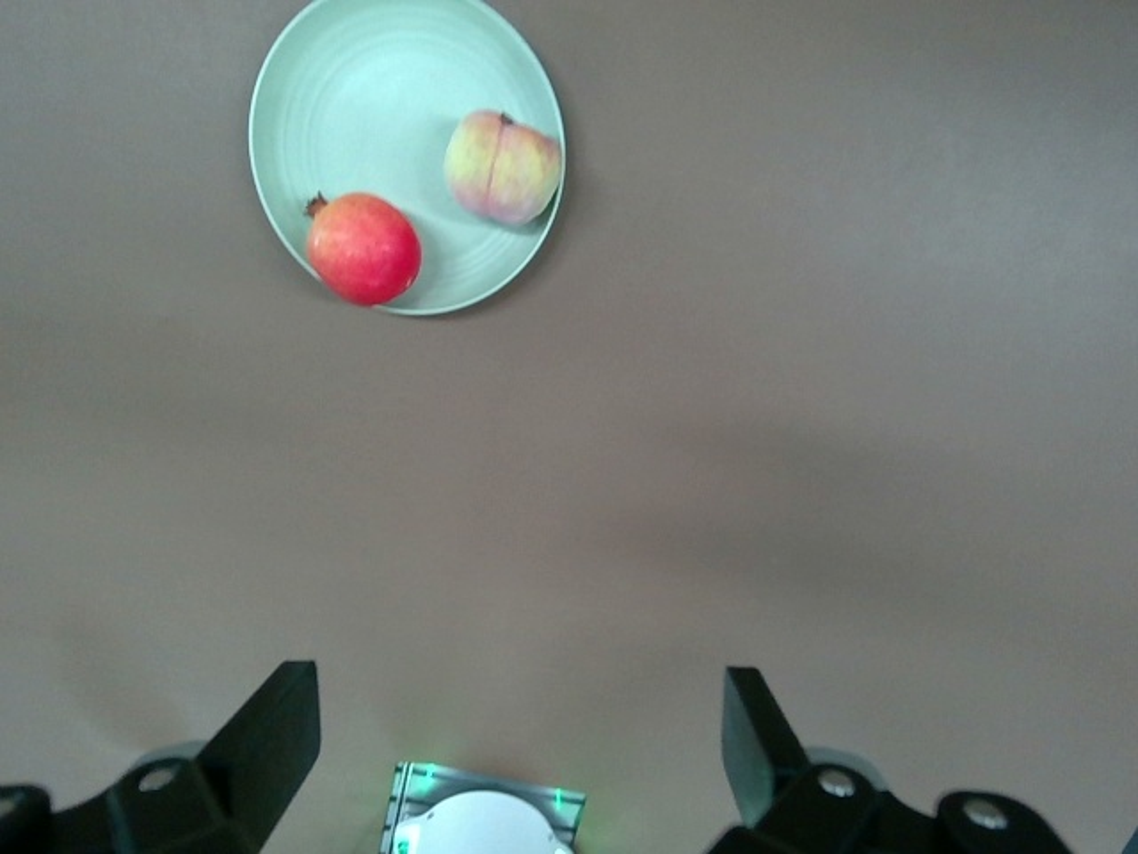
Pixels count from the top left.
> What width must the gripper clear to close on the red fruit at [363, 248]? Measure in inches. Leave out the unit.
3.1
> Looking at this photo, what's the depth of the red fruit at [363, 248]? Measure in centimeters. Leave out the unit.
47.4
